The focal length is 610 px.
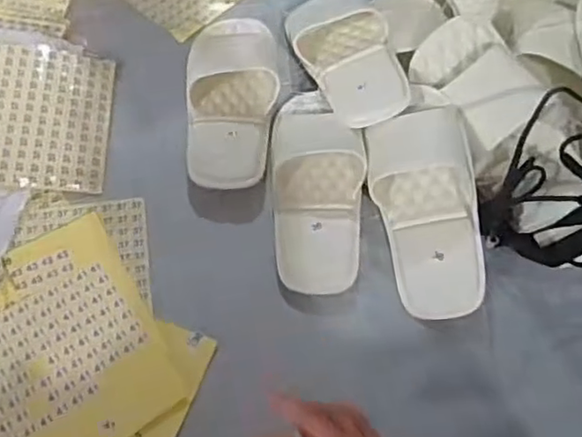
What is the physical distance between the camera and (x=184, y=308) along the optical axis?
0.559 meters

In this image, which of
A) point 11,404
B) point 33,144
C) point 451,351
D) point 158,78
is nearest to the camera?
point 11,404

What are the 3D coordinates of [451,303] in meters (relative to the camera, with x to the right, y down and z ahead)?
(0.145, 0.077, 0.554)

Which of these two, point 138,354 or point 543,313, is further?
point 543,313

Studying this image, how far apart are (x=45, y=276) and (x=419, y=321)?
0.346m

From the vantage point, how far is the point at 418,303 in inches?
22.49

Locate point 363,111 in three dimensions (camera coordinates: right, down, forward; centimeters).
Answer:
(7.4, -10.9, 62.6)

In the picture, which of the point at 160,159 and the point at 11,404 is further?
the point at 160,159

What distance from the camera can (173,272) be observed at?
0.578m

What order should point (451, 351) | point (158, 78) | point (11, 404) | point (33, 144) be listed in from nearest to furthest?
point (11, 404) → point (451, 351) → point (33, 144) → point (158, 78)

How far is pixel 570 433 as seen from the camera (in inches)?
21.02

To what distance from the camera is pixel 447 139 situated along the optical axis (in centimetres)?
60.2

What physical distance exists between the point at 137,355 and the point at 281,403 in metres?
0.149

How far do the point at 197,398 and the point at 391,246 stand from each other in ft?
0.766

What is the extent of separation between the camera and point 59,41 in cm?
68.3

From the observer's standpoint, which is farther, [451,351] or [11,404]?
[451,351]

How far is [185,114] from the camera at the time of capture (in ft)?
2.170

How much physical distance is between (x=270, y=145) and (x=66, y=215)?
8.39 inches

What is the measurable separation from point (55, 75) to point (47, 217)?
16.8 cm

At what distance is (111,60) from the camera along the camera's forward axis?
0.685 metres

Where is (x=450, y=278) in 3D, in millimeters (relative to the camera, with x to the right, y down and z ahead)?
(147, 56, 566)

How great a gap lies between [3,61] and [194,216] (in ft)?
0.876

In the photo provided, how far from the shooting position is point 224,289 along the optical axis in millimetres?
572
